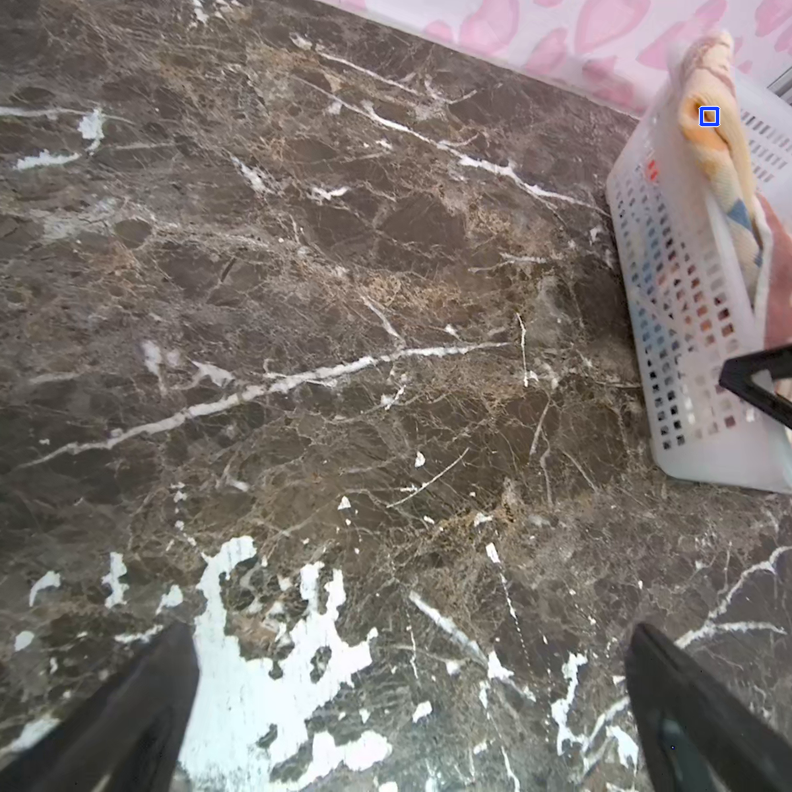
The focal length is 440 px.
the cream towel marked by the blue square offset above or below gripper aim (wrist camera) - up by 11.0 cm
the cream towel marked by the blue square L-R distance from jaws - right by 20.0 cm
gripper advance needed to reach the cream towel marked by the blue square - 26.7 cm
